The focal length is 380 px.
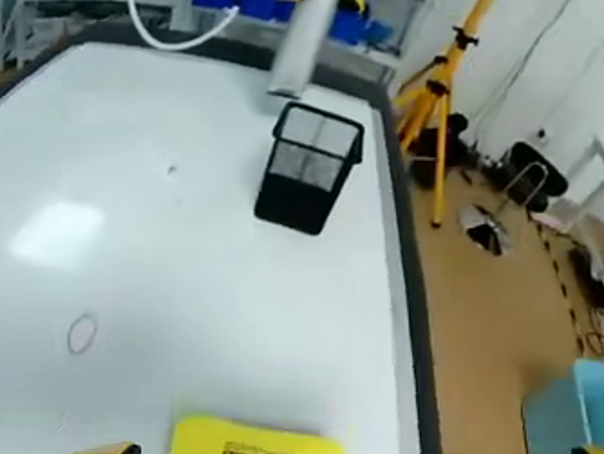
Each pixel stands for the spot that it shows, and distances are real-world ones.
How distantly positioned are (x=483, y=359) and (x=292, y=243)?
50.97 inches

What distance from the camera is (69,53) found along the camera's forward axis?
1.775 feet

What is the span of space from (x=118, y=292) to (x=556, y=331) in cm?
194.6

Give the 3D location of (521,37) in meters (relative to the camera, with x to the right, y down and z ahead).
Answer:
(1.335, -1.301, 1.953)

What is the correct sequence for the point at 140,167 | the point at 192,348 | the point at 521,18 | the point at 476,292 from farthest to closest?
the point at 521,18 → the point at 476,292 → the point at 140,167 → the point at 192,348

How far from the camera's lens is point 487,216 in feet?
6.71

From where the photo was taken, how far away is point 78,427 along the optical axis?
0.650 ft

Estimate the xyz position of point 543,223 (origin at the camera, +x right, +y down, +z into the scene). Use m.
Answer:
(1.645, -0.078, 2.255)

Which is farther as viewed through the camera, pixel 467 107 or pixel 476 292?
pixel 467 107

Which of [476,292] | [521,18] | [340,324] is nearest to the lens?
[340,324]

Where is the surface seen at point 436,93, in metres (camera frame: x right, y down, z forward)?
(0.610, -0.655, 1.656)

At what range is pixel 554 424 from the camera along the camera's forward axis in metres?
0.96

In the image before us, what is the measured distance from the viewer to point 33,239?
0.29m

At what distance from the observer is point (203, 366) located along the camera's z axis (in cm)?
25.7

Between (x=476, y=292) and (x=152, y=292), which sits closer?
(x=152, y=292)

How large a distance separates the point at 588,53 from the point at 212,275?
2.85 m

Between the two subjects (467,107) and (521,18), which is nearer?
(521,18)

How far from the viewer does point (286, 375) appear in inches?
10.60

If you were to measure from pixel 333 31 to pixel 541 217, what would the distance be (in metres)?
1.80

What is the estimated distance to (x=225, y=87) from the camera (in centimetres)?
55.2

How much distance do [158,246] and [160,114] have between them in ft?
0.73

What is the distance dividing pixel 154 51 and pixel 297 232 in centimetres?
47.4

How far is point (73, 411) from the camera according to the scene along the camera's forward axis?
20.4 cm
